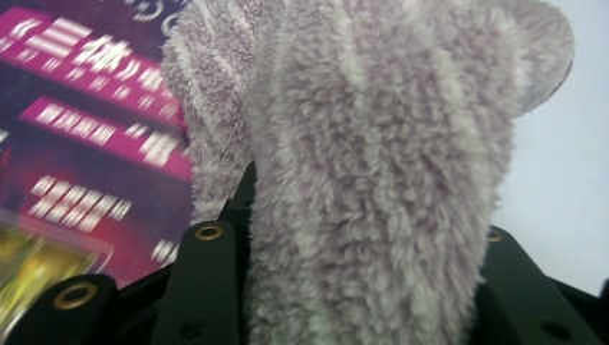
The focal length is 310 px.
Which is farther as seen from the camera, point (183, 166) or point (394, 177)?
point (183, 166)

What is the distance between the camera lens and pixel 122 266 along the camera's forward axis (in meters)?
0.096

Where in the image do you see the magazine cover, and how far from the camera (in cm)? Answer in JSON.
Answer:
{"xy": [79, 144], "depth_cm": 11.1}

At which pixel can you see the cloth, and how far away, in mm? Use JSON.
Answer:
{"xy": [374, 166], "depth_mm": 62}

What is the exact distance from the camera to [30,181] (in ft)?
0.338

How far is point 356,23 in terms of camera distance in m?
0.073

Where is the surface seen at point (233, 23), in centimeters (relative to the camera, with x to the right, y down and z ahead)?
(-2.2, -4.7, 9.9)

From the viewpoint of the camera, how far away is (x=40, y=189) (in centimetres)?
10.3

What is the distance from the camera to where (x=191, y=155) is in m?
0.111

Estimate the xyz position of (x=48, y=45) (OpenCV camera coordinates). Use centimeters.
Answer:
(-10.2, -5.1, 12.4)

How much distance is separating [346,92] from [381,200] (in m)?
0.024

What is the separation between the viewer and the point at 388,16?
72 millimetres

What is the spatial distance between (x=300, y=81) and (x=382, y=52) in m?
0.019

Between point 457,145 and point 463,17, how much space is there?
33 mm

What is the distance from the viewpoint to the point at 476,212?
0.201 ft

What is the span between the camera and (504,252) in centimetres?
6.9

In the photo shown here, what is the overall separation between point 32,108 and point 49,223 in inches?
1.82

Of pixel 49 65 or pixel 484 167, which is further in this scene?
pixel 49 65

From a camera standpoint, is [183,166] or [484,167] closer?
[484,167]
